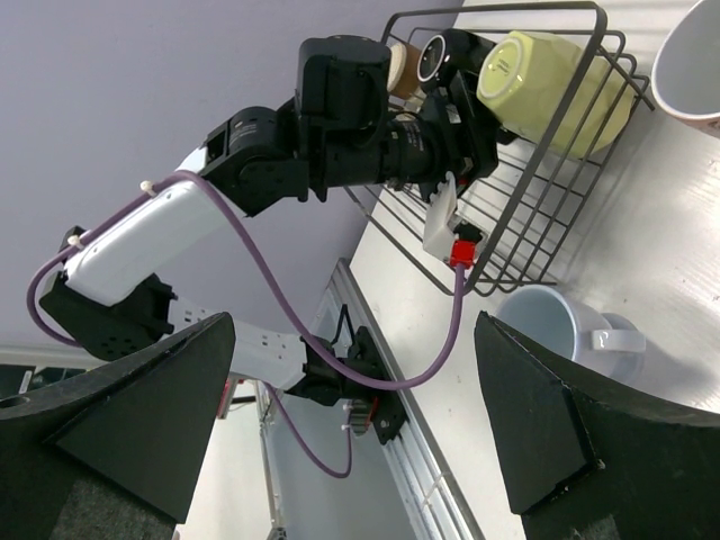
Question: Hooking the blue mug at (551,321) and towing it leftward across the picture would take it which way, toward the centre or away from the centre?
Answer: toward the centre

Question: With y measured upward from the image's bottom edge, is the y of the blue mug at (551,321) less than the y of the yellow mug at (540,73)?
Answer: yes

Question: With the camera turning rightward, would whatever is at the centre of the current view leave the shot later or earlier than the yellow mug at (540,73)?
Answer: earlier

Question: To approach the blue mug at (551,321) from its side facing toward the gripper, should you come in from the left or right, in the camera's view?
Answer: left

